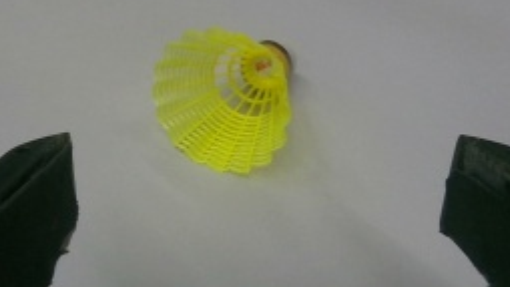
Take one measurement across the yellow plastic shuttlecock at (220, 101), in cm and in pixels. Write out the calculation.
True size ~ 6.4 cm
Opposite edges: (155, 101), (290, 101)
Size in the image = 290 - 155 = 135 px
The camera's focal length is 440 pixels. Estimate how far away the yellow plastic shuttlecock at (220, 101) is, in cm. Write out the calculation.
Distance from the camera = focal length * true size / size in the image = 440 * 6.4 / 135 = 20.9 cm
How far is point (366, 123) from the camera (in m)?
0.218
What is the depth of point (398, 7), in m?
0.304
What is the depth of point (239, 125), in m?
0.214
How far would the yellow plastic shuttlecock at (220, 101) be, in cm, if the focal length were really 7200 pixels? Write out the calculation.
Distance from the camera = focal length * true size / size in the image = 7200 * 6.4 / 135 = 341.3 cm
